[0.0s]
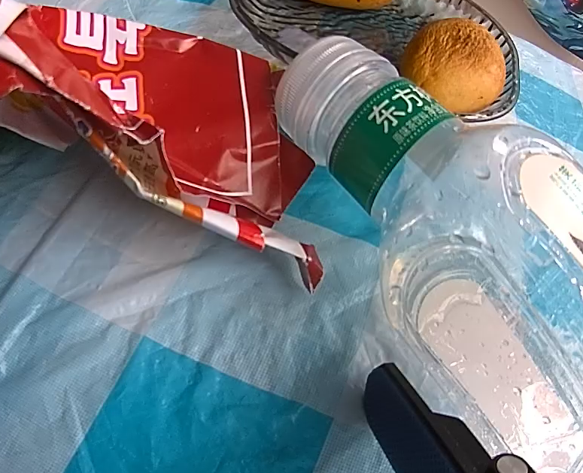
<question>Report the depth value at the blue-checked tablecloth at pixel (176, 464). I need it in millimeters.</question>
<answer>98</answer>
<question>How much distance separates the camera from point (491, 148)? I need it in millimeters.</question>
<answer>100</answer>
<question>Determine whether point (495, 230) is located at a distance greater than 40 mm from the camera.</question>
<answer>Yes.</answer>
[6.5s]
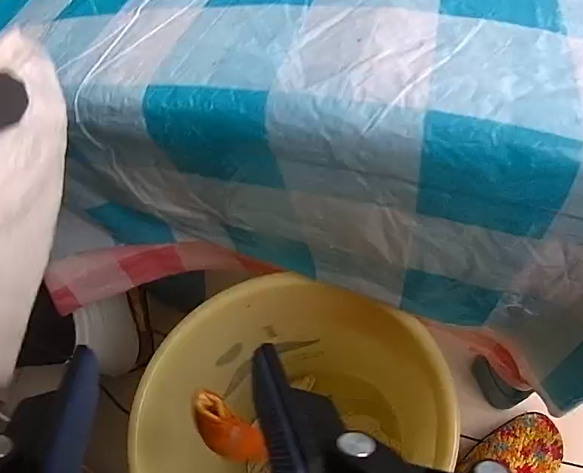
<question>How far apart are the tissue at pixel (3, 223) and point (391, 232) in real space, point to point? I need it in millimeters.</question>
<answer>154</answer>
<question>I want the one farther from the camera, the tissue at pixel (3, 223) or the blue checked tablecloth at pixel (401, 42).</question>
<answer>blue checked tablecloth</answer>
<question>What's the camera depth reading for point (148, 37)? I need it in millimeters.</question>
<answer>197</answer>
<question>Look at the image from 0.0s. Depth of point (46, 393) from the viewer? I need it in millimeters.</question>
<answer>99</answer>
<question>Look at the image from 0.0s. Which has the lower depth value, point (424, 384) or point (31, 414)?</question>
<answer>point (31, 414)</answer>
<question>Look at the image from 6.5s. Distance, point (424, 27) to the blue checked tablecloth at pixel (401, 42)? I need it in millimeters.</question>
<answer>14</answer>
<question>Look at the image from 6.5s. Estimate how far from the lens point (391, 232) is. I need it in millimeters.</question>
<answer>202</answer>
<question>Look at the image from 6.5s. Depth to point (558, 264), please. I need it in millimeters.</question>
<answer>176</answer>
